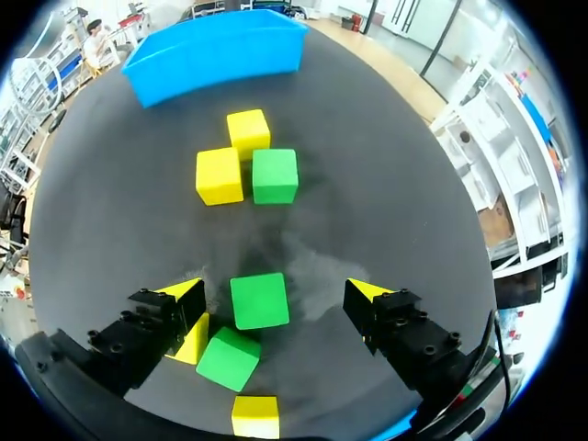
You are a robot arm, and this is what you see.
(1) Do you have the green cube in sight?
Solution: yep
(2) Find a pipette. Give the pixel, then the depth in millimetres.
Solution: no pipette in this image
